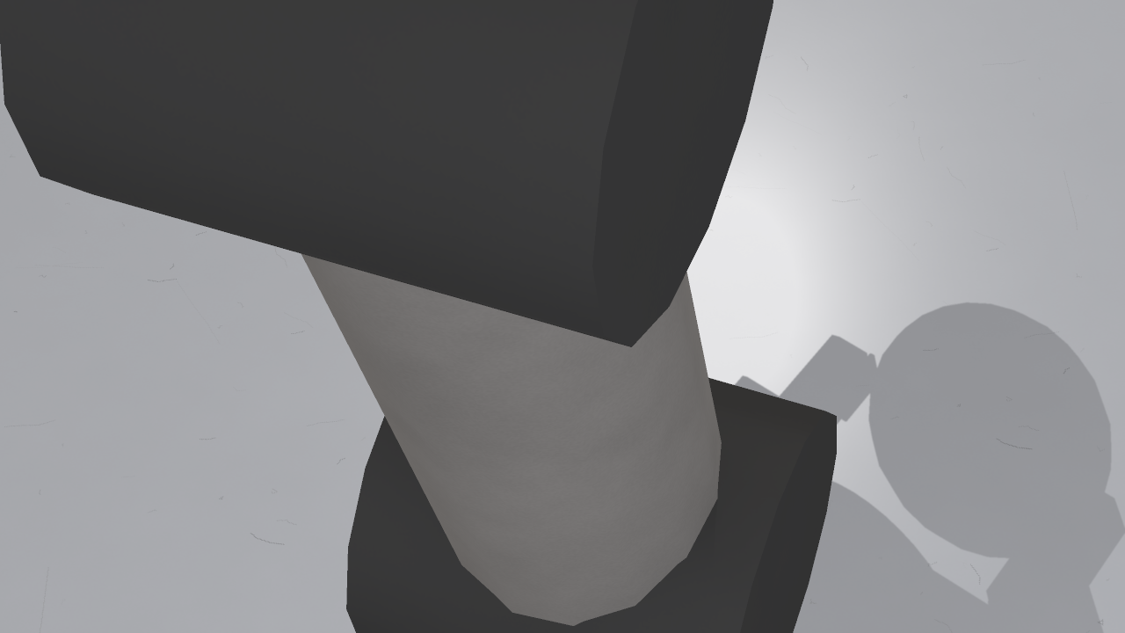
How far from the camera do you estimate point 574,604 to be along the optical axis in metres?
0.588

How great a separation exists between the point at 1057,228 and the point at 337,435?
282mm

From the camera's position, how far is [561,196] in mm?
365

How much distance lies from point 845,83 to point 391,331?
1.862ft

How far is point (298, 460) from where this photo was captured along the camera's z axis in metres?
0.865

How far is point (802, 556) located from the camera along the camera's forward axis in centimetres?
65.1

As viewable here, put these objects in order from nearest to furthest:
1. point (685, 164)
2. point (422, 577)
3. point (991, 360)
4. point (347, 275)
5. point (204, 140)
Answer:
1. point (204, 140)
2. point (685, 164)
3. point (347, 275)
4. point (422, 577)
5. point (991, 360)

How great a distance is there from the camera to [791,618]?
66.2 centimetres

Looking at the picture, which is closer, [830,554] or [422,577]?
[422,577]

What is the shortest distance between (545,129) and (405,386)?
5.08 inches

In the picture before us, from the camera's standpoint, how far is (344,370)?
2.932 ft

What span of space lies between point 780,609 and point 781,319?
281 millimetres

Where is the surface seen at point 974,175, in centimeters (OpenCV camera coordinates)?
(15.8, -5.4, 95.9)

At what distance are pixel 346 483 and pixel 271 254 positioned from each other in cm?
11.5

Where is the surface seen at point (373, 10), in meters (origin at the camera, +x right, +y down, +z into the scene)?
(-0.028, -0.045, 0.366)

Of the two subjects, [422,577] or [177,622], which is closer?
[422,577]

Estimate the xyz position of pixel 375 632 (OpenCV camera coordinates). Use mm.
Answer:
(-47, 80, 634)

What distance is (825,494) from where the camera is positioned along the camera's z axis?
0.661 meters

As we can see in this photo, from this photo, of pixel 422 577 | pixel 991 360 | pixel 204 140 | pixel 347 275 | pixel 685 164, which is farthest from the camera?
pixel 991 360

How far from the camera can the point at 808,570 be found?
66.7 centimetres

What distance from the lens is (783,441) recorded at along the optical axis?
604 millimetres

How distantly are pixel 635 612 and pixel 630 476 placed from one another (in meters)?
0.074

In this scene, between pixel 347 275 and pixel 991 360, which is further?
pixel 991 360
